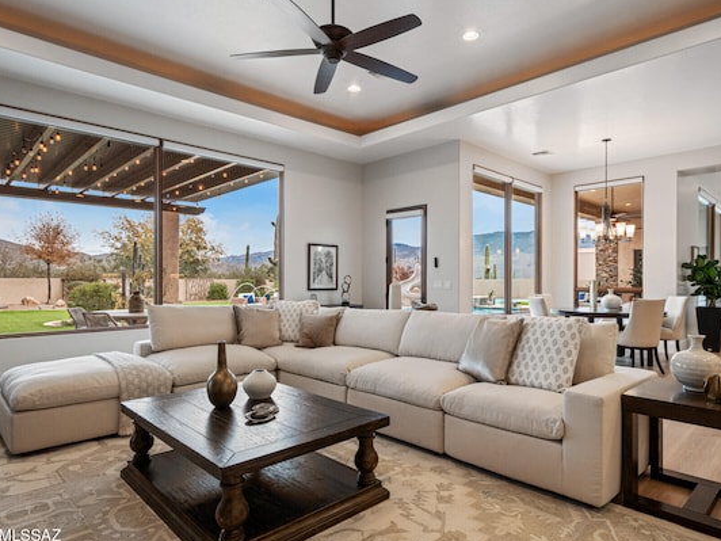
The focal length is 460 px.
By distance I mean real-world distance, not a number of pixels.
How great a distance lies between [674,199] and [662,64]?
12.0ft

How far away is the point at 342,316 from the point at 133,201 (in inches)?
114

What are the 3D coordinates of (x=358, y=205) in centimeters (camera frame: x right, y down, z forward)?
(-3, -110, 778)

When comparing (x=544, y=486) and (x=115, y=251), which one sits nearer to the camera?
(x=544, y=486)

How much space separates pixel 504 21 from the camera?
153 inches

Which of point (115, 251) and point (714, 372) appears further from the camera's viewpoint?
point (115, 251)

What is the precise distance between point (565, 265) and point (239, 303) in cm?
580

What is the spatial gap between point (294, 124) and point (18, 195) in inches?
123

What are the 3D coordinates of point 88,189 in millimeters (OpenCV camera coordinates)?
(-3067, -919, 5307)

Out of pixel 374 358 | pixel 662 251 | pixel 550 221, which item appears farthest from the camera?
pixel 550 221

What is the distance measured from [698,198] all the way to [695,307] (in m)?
2.04

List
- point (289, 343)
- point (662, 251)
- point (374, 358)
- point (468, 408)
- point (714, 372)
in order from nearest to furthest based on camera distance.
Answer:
1. point (714, 372)
2. point (468, 408)
3. point (374, 358)
4. point (289, 343)
5. point (662, 251)

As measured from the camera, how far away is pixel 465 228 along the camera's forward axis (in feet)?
21.2

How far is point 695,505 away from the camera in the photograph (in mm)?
2309

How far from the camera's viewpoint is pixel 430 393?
3.09m

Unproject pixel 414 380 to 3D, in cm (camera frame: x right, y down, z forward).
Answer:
(39, 79, 328)

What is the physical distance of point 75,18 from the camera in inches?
161

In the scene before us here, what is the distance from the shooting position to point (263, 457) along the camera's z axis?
198 cm

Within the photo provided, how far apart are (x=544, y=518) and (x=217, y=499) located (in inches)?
65.0

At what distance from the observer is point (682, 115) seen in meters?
5.36

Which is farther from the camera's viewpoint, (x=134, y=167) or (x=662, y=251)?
(x=662, y=251)

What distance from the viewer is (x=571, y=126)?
18.9 feet

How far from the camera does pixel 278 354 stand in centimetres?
451
